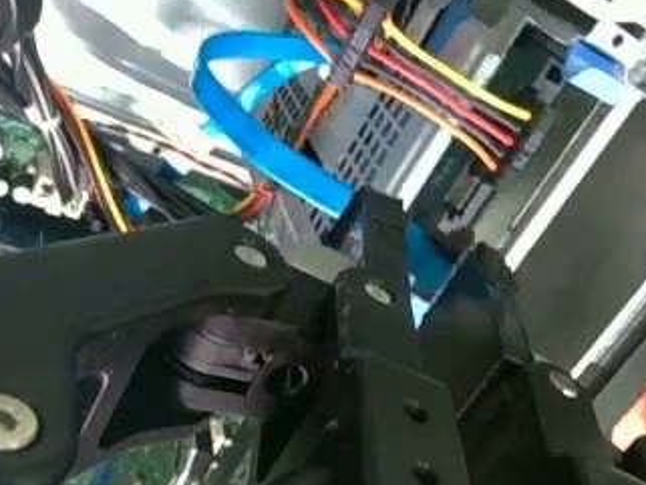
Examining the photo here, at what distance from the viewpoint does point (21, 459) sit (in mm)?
65

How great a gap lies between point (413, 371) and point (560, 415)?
26 millimetres

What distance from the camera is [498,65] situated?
8.14 inches

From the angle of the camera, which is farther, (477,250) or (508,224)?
(508,224)

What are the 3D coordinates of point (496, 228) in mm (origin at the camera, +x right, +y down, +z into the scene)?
(49, -4, 227)

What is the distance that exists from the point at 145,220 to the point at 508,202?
0.148 metres

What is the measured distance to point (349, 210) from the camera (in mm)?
154

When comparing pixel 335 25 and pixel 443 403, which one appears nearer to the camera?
pixel 443 403

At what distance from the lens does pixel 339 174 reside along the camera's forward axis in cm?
26.0

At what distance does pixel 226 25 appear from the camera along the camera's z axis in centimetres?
33.5

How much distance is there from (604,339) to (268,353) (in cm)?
16.3

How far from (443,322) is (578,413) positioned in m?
0.036

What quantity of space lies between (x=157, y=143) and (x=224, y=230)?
0.604ft

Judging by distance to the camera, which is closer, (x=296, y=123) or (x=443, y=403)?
(x=443, y=403)

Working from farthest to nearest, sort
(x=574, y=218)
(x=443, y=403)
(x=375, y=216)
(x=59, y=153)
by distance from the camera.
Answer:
1. (x=574, y=218)
2. (x=59, y=153)
3. (x=375, y=216)
4. (x=443, y=403)

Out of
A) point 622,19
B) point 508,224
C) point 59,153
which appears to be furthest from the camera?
point 59,153

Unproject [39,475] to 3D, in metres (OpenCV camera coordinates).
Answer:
(-0.023, 0.019, 0.065)

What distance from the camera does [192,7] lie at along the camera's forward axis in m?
0.328

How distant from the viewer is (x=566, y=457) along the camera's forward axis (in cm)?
9.7

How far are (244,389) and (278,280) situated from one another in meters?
0.017

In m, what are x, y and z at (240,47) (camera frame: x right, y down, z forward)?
(-0.020, -0.048, 0.205)

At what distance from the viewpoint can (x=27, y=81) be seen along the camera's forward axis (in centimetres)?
25.2

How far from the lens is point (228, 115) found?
0.575 ft
